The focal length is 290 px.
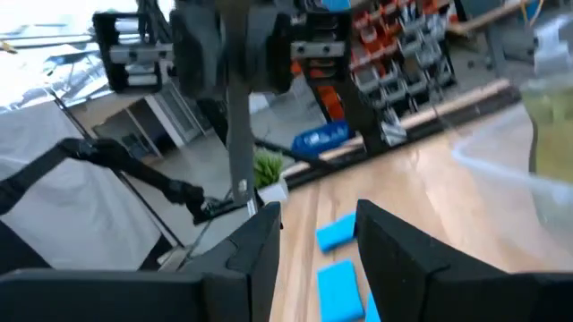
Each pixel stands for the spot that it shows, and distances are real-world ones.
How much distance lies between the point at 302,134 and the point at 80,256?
2067mm

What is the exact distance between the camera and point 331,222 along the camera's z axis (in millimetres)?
622

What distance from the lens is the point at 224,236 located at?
109.58 inches

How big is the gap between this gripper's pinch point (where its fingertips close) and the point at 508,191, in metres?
0.314

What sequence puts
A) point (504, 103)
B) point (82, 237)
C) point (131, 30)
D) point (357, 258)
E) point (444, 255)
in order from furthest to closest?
point (82, 237) → point (504, 103) → point (357, 258) → point (131, 30) → point (444, 255)

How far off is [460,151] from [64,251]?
2.406 m

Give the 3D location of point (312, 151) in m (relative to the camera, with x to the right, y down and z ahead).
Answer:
(0.200, -0.093, 2.436)

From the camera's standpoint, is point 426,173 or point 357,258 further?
point 426,173

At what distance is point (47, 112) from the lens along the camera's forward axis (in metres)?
1.982

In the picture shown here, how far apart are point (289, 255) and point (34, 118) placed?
85.75 inches

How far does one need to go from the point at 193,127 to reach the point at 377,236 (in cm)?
568.6

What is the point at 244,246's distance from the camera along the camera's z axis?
6.9 cm

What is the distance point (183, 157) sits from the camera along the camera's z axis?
17.361ft

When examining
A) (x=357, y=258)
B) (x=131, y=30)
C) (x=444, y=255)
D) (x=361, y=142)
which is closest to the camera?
(x=444, y=255)

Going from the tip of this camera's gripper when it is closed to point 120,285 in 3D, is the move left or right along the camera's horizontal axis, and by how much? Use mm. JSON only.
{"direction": "left", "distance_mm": 31}

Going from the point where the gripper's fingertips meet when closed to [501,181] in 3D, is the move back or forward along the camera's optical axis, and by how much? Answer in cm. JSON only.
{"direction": "forward", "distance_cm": 20.6}

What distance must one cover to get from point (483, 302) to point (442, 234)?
18.31 inches

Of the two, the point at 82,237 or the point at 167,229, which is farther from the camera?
the point at 167,229

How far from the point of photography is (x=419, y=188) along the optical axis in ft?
1.892

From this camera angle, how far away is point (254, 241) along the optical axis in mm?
72

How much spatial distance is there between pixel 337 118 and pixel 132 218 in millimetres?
2093

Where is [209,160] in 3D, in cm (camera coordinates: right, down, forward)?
(-144.5, -3.9, 527.6)

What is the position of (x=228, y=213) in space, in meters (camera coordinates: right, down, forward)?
(-0.195, 0.166, 0.947)

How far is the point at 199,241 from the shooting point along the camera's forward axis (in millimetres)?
2943

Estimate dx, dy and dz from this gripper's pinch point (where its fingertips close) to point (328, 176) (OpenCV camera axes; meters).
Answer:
(0.102, 0.021, 0.710)

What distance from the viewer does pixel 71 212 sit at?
6.794ft

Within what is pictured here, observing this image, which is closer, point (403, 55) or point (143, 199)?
point (403, 55)
